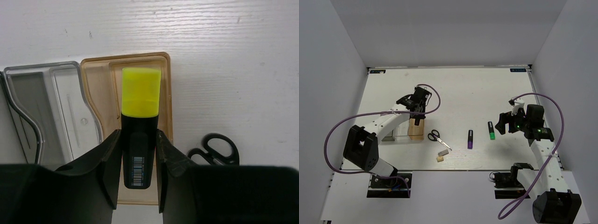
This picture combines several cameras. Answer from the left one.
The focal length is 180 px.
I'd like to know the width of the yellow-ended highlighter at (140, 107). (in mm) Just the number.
27
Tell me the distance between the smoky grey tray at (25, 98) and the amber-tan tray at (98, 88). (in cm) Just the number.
11.0
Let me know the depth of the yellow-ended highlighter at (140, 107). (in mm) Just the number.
129
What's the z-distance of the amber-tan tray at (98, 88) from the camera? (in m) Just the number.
0.236
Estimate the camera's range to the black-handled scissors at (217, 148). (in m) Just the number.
0.240
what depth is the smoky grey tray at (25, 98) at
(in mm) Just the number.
256
